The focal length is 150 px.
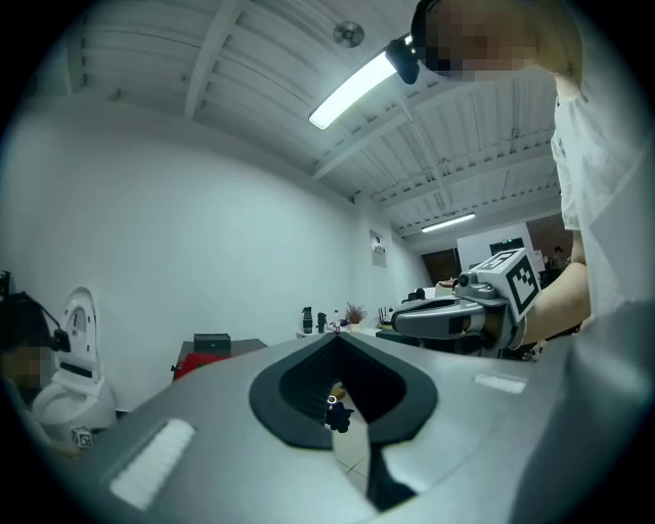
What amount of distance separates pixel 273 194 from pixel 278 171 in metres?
0.353

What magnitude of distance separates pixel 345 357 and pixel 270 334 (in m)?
1.394

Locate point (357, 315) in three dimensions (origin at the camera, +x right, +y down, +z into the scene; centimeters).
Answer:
(26.7, 52.9, 141.4)

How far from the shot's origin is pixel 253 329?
1147 mm

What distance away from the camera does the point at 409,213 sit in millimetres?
3182

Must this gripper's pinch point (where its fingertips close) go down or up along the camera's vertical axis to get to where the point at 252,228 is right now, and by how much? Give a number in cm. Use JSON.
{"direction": "up", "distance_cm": 34.3}

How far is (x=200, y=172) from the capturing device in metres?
1.009

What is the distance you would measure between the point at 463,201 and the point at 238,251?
13.059 ft

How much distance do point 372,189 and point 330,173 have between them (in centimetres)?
81.2

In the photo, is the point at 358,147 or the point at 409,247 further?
the point at 409,247

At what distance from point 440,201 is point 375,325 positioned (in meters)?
2.759

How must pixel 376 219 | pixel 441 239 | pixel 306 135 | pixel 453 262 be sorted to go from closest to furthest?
pixel 306 135 → pixel 376 219 → pixel 441 239 → pixel 453 262

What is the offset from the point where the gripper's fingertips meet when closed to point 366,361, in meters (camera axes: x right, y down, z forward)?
(0.012, 0.002, -0.035)

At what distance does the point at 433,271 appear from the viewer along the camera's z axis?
4365mm

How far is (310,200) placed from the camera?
6.164ft

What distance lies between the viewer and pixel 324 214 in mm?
2015

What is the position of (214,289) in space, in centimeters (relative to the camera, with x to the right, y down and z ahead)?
(-87.7, 21.9, 100.7)

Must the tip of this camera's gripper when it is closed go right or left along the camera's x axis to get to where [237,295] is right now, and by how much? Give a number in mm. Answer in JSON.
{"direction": "left", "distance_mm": 748}

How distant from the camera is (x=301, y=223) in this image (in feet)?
5.612

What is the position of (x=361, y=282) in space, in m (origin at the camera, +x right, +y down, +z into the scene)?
(0.453, 0.318, 2.137)

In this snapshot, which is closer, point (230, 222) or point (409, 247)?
point (230, 222)

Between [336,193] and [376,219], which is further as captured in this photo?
[376,219]

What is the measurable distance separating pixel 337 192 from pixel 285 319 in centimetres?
195.9

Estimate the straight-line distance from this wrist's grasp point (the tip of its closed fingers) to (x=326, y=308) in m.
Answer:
1.711

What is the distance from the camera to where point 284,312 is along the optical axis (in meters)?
1.374

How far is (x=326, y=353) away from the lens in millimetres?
93

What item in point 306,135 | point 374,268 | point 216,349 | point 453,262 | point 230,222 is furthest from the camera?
point 453,262
